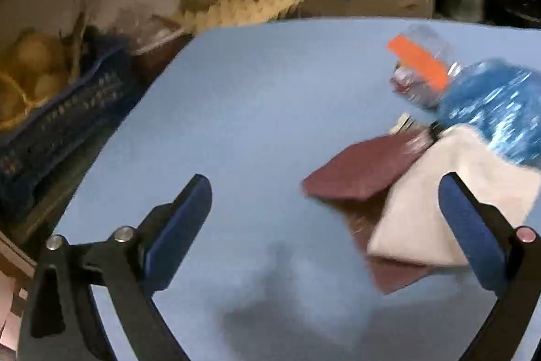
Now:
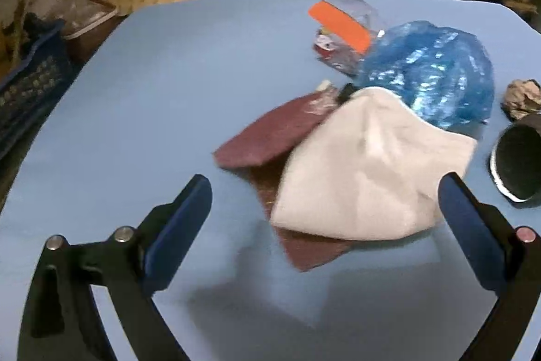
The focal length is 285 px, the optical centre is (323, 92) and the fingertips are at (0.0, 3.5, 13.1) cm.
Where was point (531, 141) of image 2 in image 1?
out of view
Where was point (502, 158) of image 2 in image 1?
out of view
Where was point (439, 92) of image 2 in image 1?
[515, 130]
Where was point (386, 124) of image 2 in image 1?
[470, 161]
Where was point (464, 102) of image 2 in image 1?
[535, 139]
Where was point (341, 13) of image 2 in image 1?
[420, 49]
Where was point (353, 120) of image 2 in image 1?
[443, 157]
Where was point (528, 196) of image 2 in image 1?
out of view
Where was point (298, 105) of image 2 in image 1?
[396, 144]
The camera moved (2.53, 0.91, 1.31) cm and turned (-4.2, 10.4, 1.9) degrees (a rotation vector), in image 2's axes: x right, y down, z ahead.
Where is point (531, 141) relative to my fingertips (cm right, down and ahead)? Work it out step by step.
Same point in image 1: out of view, so can't triangulate
Depth ≈ 16.0 cm
Right of the camera ≈ 14.8 cm
Down from the camera ≈ 3.5 cm
Offset = (right, down, depth) - fingertips = (14.8, 3.5, 16.0) - (0.0, 3.5, 13.1) = (14.8, 0.0, 2.9) cm
Would closing now pinch that exact spot? no
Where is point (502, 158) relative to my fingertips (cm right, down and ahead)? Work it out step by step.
Same point in image 1: out of view, so can't triangulate
Depth ≈ 18.1 cm
Right of the camera ≈ 13.6 cm
Down from the camera ≈ 5.0 cm
Offset = (right, down, depth) - fingertips = (13.6, 5.0, 18.1) - (0.0, 3.5, 13.1) = (13.6, 1.5, 5.0) cm
Would closing now pinch that exact spot? no
